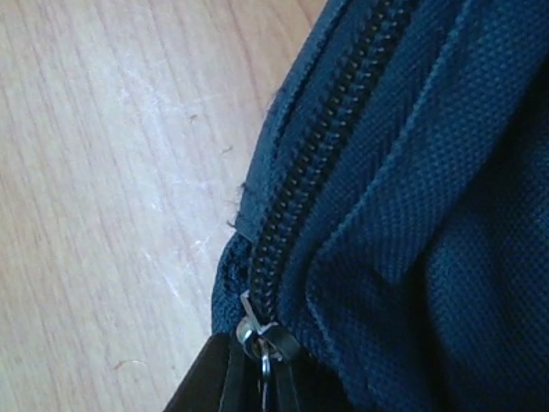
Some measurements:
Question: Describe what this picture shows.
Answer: A close-up of a dark blue fabric item with a zipper and a metal slider, lying on a light wood-grain surface, with dark gripper tips at the bottom edge near the slider.

Question: how far is point (530, 325) from point (404, 282) in real life
Answer in centimetres. Tell me briefly.
Answer: From point (404, 282) to point (530, 325) it is 2.5 cm.

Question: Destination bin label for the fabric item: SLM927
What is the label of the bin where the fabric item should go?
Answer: SLM927

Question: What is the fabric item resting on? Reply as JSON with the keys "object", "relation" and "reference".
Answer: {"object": "fabric item", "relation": "on", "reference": "wood-grain surface"}

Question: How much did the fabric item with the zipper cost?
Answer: Can't tell from the photo.

